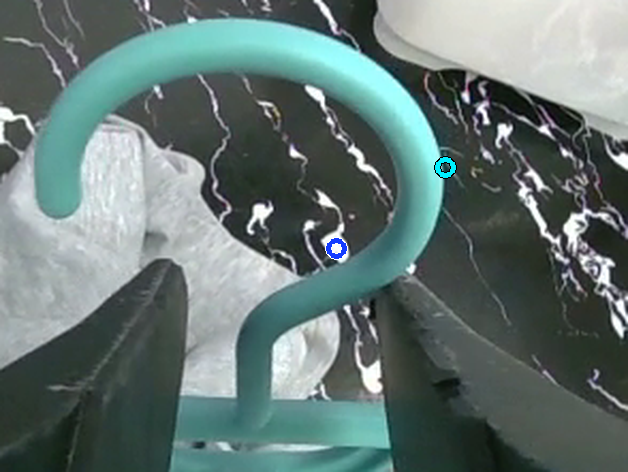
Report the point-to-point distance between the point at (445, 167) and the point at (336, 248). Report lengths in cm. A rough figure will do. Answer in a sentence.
A straight line from the point at (445, 167) to the point at (336, 248) would be 10 cm long.
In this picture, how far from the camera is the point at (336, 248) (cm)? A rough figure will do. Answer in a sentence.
By my estimate, the point at (336, 248) is 48 cm from the camera.
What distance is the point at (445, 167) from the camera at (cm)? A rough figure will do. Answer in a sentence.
The point at (445, 167) sits 53 cm from the camera.
